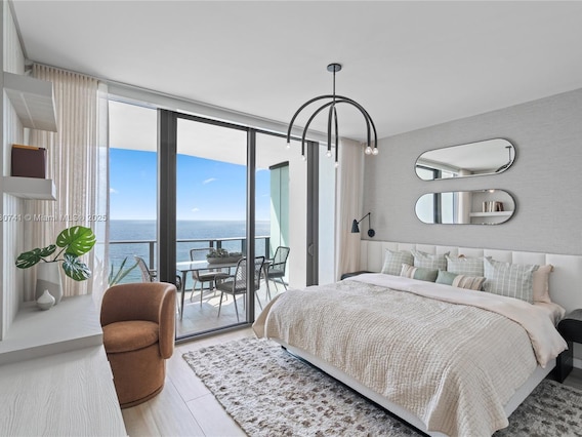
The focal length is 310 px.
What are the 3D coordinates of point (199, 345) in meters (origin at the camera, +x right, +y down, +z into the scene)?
(-1.01, 1.40, 3.48)

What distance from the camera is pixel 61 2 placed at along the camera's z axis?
1897 mm

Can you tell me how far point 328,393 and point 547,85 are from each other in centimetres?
342

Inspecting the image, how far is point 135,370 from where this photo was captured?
7.72 ft

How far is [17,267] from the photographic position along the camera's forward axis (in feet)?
6.94

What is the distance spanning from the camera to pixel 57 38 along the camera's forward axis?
2.26m

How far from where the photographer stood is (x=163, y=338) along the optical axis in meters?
2.47

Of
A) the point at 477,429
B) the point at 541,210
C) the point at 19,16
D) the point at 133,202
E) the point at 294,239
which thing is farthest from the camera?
the point at 294,239

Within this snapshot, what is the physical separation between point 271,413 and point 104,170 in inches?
98.0

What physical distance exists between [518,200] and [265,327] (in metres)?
3.03

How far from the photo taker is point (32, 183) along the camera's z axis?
1748 millimetres

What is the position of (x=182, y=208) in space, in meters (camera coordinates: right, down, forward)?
(-1.23, -0.11, 3.60)

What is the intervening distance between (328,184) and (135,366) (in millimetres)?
3504

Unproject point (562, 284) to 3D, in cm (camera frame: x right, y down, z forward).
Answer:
(265, 64, 293)

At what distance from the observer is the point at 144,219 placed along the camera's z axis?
3837mm

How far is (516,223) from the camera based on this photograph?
3.32m

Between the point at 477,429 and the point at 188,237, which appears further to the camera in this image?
the point at 188,237

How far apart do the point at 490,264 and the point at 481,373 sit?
5.93 ft

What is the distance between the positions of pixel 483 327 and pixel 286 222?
3.75 m

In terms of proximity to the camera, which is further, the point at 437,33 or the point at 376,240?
the point at 376,240

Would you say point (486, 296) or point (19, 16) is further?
point (486, 296)

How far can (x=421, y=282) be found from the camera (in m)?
3.34

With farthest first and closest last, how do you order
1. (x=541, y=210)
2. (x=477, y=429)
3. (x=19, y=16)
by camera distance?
1. (x=541, y=210)
2. (x=19, y=16)
3. (x=477, y=429)
